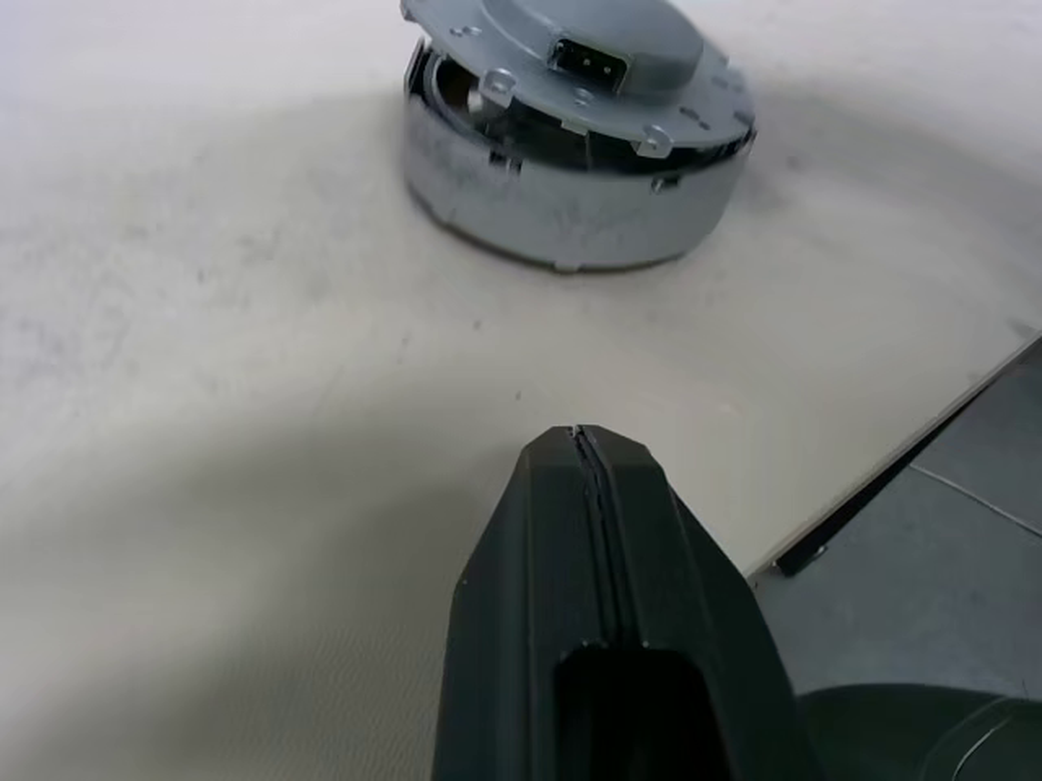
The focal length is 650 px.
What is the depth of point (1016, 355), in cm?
16.2
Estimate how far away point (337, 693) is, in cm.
8.7
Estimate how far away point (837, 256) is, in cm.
17.9
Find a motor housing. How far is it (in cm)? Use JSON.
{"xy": [569, 181], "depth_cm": 13.5}
